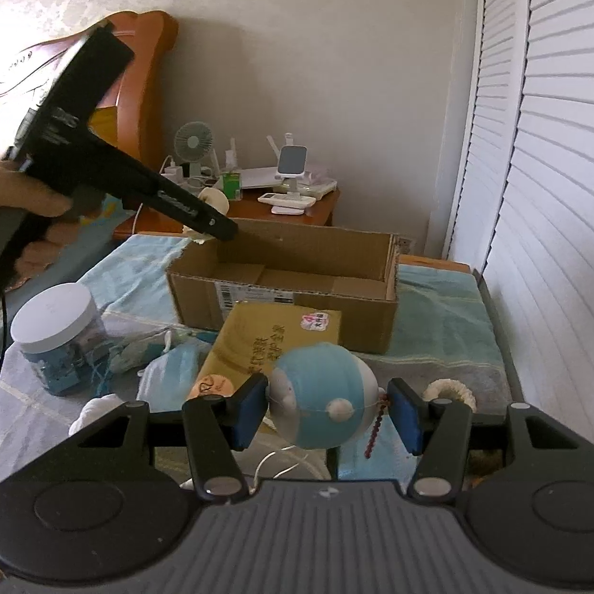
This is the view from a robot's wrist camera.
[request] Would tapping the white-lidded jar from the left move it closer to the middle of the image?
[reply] yes
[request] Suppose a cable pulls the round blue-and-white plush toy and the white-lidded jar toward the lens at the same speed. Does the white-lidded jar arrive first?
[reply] no
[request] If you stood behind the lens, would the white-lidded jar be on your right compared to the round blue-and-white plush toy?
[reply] no
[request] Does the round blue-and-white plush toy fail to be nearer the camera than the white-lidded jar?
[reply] no
